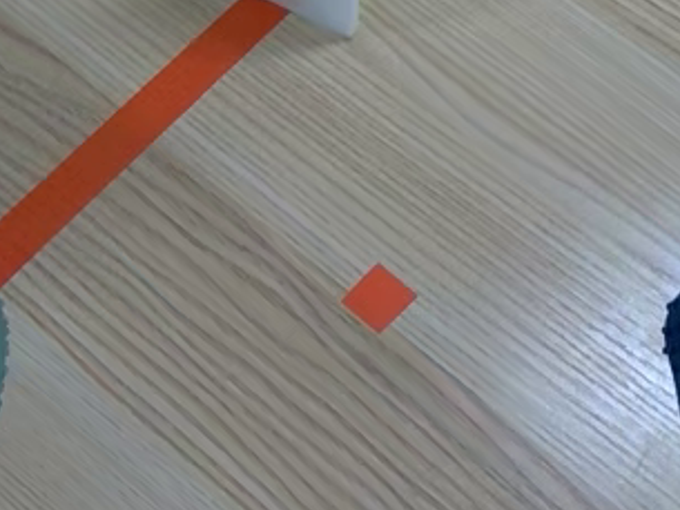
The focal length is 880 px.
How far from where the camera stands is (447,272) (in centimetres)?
32.0

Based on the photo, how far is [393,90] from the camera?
347 millimetres

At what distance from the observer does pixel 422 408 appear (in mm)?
302

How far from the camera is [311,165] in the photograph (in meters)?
0.336

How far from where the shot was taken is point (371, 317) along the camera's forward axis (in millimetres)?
315

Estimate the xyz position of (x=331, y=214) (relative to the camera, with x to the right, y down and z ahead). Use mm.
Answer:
(-3, -15, 329)

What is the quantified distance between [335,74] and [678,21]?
0.475 ft

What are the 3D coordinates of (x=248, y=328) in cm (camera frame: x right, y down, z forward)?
(-3.2, 2.6, 31.5)

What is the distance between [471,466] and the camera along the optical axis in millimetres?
295

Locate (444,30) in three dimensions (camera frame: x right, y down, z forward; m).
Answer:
(0.043, -0.092, 0.356)

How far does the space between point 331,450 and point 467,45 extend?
0.170 metres

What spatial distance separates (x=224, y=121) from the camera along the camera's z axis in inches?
13.54

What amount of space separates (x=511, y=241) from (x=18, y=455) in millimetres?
188

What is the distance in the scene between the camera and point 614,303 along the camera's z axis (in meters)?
0.313

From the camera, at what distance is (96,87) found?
1.150 ft

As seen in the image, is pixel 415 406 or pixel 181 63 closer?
pixel 415 406

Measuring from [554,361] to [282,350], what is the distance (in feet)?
0.318

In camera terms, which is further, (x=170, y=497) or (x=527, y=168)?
(x=527, y=168)

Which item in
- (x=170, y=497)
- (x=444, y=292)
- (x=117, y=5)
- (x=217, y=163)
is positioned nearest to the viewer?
(x=170, y=497)

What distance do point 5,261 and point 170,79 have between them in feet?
0.306

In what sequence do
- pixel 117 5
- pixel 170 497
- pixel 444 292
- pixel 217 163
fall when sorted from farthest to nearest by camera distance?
1. pixel 117 5
2. pixel 217 163
3. pixel 444 292
4. pixel 170 497

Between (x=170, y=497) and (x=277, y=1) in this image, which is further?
(x=277, y=1)
